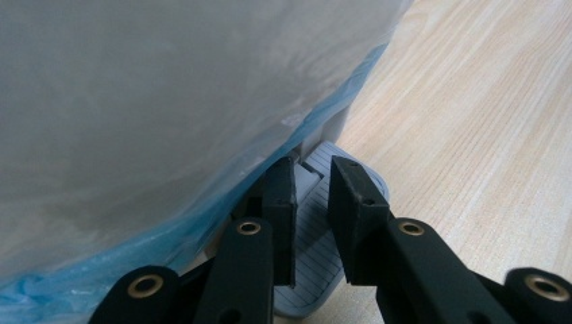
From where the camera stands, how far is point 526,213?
128 mm

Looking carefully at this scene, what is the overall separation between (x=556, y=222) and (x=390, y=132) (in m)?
0.080

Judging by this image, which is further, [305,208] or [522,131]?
[522,131]

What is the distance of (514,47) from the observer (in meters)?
0.207

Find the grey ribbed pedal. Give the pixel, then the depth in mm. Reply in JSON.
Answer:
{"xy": [310, 228], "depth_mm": 102}

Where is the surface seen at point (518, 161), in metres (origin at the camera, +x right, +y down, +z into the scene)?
(0.116, 0.000, 0.145)

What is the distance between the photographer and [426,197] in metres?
0.132

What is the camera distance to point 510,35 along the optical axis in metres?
0.217

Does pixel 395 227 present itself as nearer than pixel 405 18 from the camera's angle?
Yes

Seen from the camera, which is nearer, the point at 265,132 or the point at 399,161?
the point at 265,132

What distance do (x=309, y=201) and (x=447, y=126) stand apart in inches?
3.97

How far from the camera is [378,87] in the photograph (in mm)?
178

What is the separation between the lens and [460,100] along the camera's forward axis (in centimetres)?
17.2

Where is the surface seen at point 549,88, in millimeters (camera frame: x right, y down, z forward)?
(163, -46, 180)

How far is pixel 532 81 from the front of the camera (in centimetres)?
18.4

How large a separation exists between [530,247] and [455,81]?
10.8cm

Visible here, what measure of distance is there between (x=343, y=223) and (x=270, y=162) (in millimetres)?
28

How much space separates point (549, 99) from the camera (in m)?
0.174

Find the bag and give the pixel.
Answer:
(167, 101)
